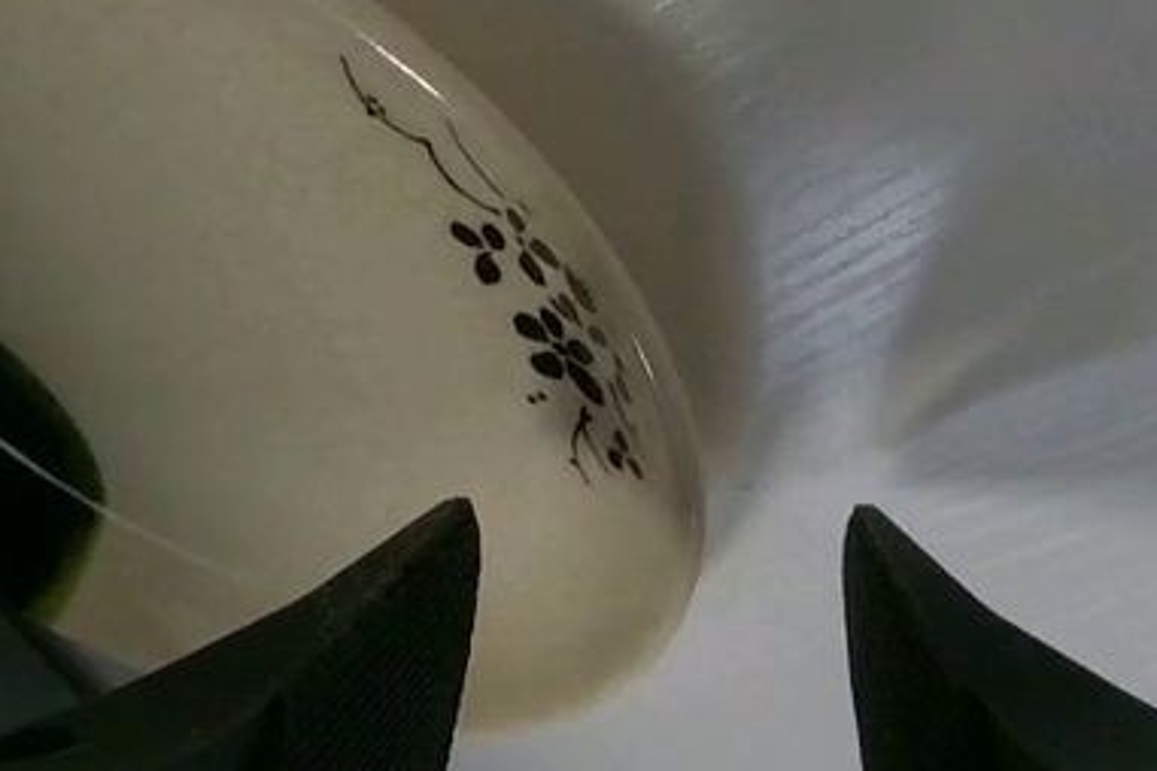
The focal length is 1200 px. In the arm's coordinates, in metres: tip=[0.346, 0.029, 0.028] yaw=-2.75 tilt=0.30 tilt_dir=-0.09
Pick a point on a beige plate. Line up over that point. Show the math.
Beige plate: at (19, 80)
Spot straight below the gripper: (666, 503)
Error right in the image ~ -0.082 m
Error up in the image ~ 0.045 m
Image right, in the arm's axes = (cos(yaw), sin(yaw)) = (cos(-2.75), sin(-2.75)) = (-0.924, -0.382)
Image up, in the arm's axes = (-sin(yaw), cos(yaw)) = (0.382, -0.924)
Move = error right * image right + error up * image up = -0.082 * (-0.924, -0.382) + 0.045 * (0.382, -0.924) = (0.093, -0.010) m
New position = tip + move = (0.346, 0.029) + (0.093, -0.010) = (0.439, 0.019) m
Distance to move = sqrt(0.093**2 + (-0.010)**2) = 0.094 m
Lined up to begin with (within 0.02 m)? 0.094 >= 0.02, so no
